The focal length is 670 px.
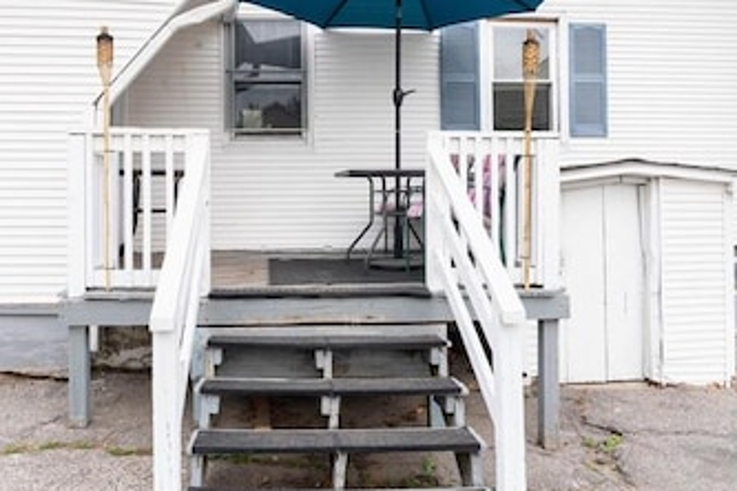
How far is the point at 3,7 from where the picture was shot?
513cm

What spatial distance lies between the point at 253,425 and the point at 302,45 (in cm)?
372

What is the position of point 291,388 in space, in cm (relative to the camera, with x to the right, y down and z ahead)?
(-42, 74, 360)

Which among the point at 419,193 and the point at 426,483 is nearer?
the point at 426,483

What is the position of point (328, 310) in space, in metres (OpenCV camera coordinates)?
(-0.25, 0.39, 4.13)

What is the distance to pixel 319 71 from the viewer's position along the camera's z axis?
645 cm

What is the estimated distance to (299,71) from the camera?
254 inches

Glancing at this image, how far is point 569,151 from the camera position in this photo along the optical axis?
22.9ft

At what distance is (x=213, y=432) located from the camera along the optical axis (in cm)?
335

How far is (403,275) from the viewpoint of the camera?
493 centimetres

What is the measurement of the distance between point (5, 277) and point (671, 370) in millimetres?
5619

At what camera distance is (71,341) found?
14.0 ft

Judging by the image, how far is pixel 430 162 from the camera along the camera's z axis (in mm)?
4262

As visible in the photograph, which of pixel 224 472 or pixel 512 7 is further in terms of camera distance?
pixel 512 7

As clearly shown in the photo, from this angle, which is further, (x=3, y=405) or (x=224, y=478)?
(x=3, y=405)

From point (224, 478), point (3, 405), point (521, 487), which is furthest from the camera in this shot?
point (3, 405)

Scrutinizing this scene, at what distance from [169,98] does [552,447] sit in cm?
446

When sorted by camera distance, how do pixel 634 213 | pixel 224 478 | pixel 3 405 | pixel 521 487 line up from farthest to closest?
pixel 634 213 > pixel 3 405 > pixel 224 478 > pixel 521 487

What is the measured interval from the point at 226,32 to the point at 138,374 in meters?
3.28

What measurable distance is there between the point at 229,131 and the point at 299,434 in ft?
12.3

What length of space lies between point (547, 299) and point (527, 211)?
0.57 metres

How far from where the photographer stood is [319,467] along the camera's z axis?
13.0ft

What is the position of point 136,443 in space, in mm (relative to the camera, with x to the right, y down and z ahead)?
(-1441, 1206, 4190)
